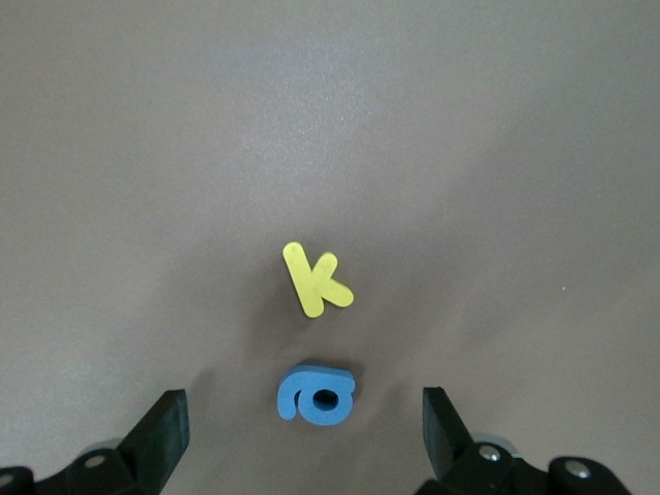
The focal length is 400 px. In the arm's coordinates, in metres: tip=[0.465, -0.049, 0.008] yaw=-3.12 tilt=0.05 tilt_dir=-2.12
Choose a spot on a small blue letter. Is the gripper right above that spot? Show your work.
Small blue letter: pixel (317, 391)
Going straight down, the gripper lands at: (306, 385)
Error right in the image ~ 0.004 m
Error up in the image ~ -0.003 m
Image right, in the arm's axes = (cos(yaw), sin(yaw)) = (cos(-3.12), sin(-3.12)) = (-1.000, -0.022)
Image up, in the arm's axes = (-sin(yaw), cos(yaw)) = (0.022, -1.000)
Move = error right * image right + error up * image up = 0.004 * (-1.000, -0.022) + (-0.003) * (0.022, -1.000) = (-0.004, 0.003) m
Goal = tip + move = (0.465, -0.049) + (-0.004, 0.003) = (0.461, -0.046) m
Distance to move = sqrt((-0.004)**2 + 0.003**2) = 0.005 m
Lined up (within 0.02 m)? 0.005 < 0.02, so yes
